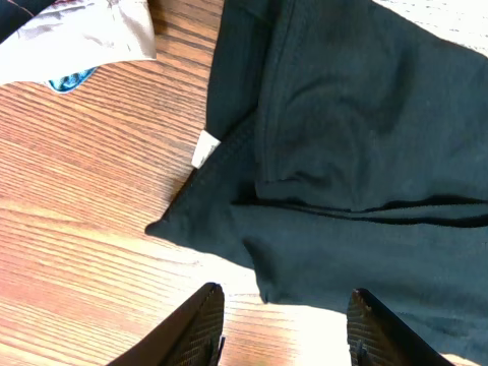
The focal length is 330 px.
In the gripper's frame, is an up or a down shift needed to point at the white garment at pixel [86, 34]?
Up
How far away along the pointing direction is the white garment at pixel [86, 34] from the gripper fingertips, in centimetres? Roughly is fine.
9 centimetres
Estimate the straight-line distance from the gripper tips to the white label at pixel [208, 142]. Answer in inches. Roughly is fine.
5 inches
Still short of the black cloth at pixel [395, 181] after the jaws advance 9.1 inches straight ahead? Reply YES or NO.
NO
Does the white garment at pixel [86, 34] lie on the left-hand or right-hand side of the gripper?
Left
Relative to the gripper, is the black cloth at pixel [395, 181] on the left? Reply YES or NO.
NO
